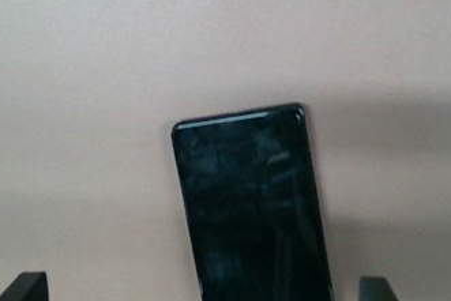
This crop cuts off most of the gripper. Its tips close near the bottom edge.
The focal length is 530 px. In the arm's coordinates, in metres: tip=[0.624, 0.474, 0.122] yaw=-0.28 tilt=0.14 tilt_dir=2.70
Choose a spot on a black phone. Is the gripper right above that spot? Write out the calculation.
Black phone: at (244, 164)
Spot straight below the gripper: (250, 189)
Gap right in the picture ≈ -0.004 m
Gap up in the picture ≈ 0.013 m
Picture right, in the arm's axes = (cos(yaw), sin(yaw)) = (cos(-0.28), sin(-0.28)) = (0.961, -0.276)
Picture up, in the arm's axes = (-sin(yaw), cos(yaw)) = (0.276, 0.961)
Move = gap right · picture right + gap up · picture up = -0.004 · (0.961, -0.276) + 0.013 · (0.276, 0.961) = (0.000, 0.014) m
New position = tip + move = (0.624, 0.474) + (0.000, 0.014) = (0.624, 0.488) m
Distance to move = √(0.000² + 0.014²) = 0.014 m
Lined up (within 0.02 m)? 0.014 < 0.02, so yes
